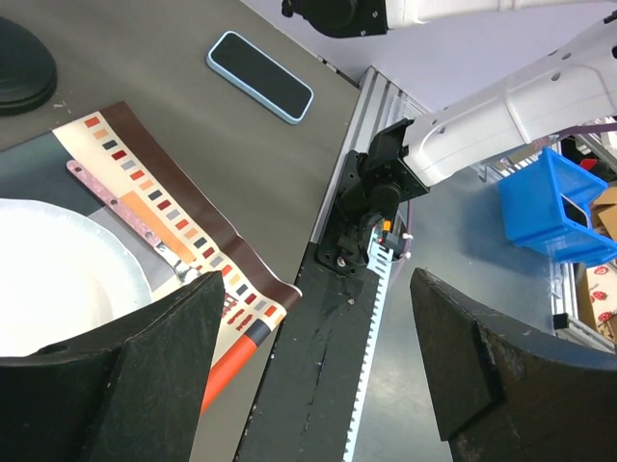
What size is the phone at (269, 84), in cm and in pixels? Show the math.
Physical size ≈ 15.3 cm
Edge pixels: (215, 44), (306, 112)
Size in pixels = sqrt((306 - 215)^2 + (112 - 44)^2) = 114 px
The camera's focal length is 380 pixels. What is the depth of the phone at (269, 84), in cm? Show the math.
Depth = focal length * physical size / size in pixels = 380 * 15.3 / 114 = 51.0 cm
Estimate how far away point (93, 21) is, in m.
0.438
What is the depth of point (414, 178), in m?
0.402
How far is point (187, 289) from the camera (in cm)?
12.1
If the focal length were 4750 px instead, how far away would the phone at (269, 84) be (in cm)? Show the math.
Depth = focal length * physical size / size in pixels = 4750 * 15.3 / 114 = 637.5 cm
